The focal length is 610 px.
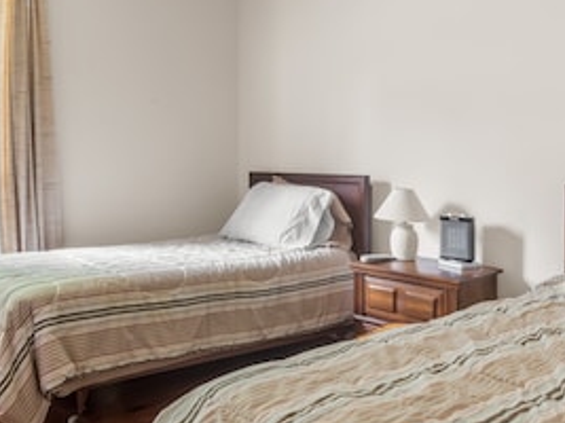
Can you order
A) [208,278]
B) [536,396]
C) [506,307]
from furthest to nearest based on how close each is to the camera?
[208,278], [506,307], [536,396]

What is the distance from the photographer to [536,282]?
3101mm

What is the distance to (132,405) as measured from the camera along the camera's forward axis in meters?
2.90

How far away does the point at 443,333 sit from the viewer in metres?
1.93

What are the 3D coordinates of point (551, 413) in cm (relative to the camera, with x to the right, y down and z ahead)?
(54, 41, 139)

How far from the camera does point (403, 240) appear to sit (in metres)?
3.32

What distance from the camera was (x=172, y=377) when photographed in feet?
10.7

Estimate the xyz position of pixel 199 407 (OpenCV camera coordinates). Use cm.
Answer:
(-20, 45, 145)

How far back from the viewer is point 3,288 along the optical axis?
99.7 inches

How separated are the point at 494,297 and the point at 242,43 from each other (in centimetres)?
256

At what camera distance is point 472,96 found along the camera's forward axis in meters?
3.29

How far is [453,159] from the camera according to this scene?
3382 mm

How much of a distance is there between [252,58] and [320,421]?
11.8 ft

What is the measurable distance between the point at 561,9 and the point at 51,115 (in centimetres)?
276

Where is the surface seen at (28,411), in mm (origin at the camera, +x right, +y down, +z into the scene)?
(-992, 768, 2347)

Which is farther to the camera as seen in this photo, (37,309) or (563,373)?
(37,309)

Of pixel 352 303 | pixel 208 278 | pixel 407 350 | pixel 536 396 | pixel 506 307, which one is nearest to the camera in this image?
pixel 536 396

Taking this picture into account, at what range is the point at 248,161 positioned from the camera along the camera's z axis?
4638mm

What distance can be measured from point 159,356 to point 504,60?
7.19ft

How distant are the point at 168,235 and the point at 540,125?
245 centimetres

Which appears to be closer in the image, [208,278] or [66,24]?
[208,278]

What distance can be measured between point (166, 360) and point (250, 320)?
18.9 inches
